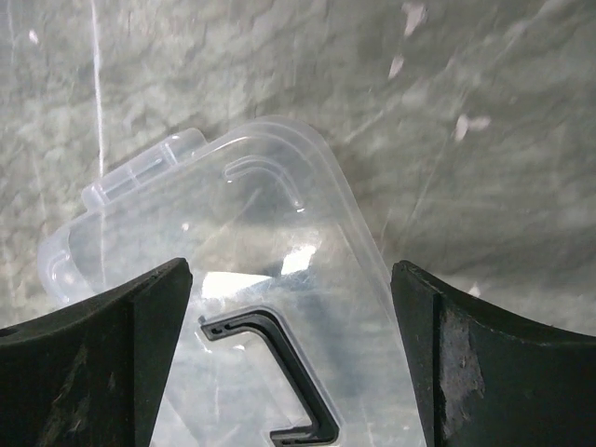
Relative to the gripper, how far over to the left or right is the black handle at (x=259, y=321)? In centimetres, please. Return JSON. Use signs: + is left.

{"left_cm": 2.0}

